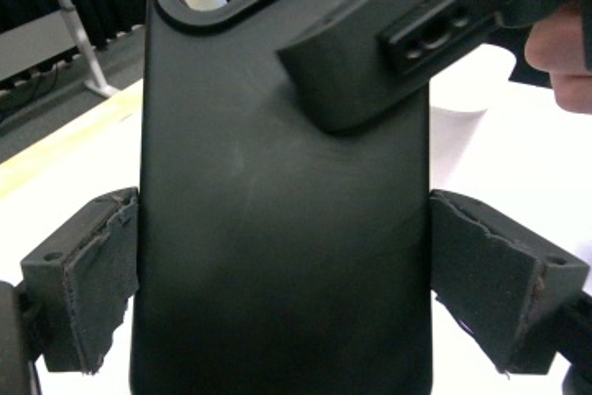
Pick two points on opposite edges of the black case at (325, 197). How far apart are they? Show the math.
True size: about 6.9 cm
Edge pixels: (142, 197), (426, 197)
Apparent size = 426 - 142 = 284 px
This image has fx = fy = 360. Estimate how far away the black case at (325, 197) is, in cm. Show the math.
Distance = focal length * true size / apparent size = 360 * 6.9 / 284 = 8.7 cm
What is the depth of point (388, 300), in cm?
8.4
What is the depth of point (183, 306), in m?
0.087
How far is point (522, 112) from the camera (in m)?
0.360
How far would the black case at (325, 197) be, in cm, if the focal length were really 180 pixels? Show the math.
Distance = focal length * true size / apparent size = 180 * 6.9 / 284 = 4.4 cm
